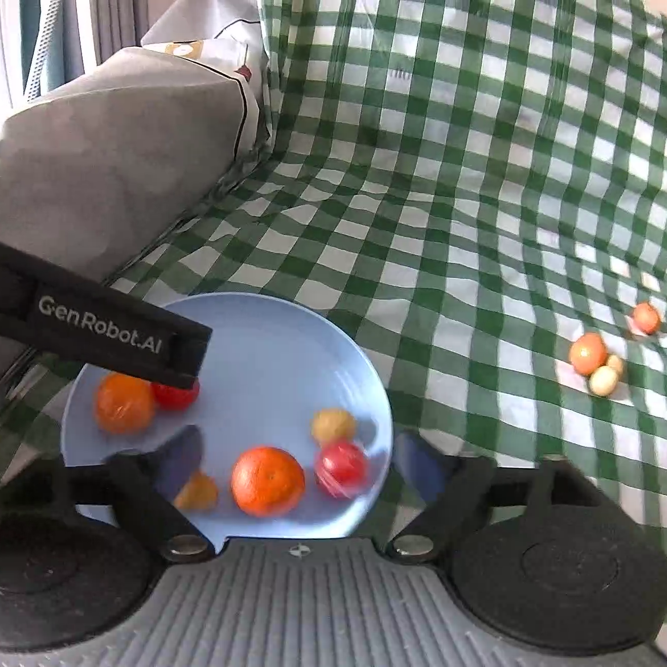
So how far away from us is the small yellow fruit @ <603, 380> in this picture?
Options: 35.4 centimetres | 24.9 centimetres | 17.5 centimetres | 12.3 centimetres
24.9 centimetres

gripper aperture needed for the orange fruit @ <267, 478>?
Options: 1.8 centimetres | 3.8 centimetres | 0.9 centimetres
3.8 centimetres

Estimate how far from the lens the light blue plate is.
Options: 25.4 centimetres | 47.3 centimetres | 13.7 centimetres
25.4 centimetres

